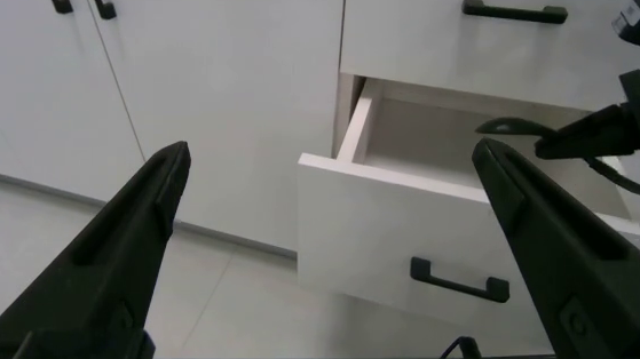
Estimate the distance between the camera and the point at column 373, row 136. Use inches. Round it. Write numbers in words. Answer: Twenty-seven inches
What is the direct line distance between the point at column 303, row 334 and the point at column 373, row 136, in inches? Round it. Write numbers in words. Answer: Seventeen inches
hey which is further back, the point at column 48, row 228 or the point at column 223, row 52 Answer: The point at column 48, row 228
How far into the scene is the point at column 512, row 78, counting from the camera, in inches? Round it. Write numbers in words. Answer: Eighteen inches
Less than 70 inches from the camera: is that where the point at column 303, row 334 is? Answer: Yes
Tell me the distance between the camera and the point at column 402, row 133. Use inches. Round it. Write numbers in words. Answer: Twenty-seven inches
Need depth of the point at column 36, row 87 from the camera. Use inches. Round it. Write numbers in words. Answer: Twenty-six inches
